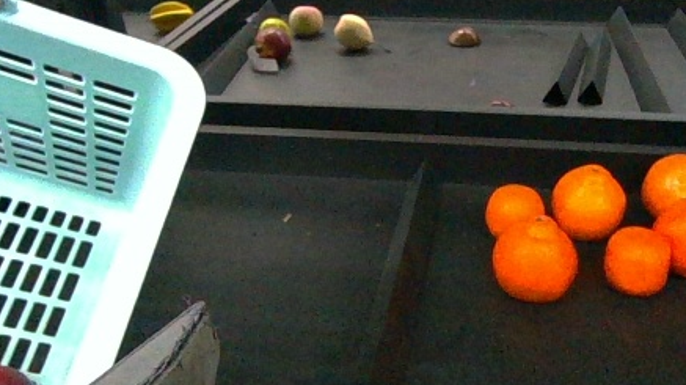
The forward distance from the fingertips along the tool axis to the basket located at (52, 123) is 31 cm.
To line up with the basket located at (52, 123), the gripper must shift left.
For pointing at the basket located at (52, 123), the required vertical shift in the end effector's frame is down.
